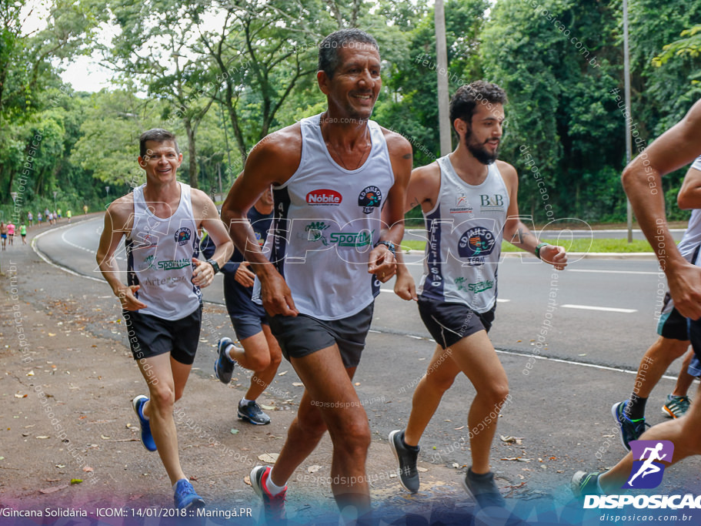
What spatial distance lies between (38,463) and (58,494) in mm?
623

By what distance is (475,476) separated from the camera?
337 centimetres

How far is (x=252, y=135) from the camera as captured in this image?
43.2 feet

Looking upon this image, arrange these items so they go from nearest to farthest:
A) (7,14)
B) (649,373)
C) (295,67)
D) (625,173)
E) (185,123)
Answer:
(625,173)
(649,373)
(185,123)
(7,14)
(295,67)

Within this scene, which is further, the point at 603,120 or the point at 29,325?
the point at 603,120

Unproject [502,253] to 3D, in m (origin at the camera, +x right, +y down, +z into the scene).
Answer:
(3.88, -0.24, 17.95)

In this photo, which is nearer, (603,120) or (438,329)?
(438,329)

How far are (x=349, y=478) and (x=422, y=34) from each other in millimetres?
16253

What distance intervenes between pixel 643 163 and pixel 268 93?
10260mm

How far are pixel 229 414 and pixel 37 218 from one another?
1905 centimetres

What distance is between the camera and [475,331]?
341 cm

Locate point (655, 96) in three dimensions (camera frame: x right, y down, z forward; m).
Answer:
(10.87, -5.93, 25.23)

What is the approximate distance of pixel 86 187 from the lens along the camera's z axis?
456 inches

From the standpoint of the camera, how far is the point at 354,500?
108 inches

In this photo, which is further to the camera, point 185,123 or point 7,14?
point 7,14

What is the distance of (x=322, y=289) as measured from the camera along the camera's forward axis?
9.88ft

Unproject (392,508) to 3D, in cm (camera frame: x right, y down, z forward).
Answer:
(21, 120, 344)

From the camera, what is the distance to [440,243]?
361 cm

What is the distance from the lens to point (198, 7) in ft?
25.0

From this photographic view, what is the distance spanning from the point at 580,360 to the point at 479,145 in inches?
144

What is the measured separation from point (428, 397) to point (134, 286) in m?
1.71

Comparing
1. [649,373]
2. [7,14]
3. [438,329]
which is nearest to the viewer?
[438,329]

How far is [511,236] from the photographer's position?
149 inches
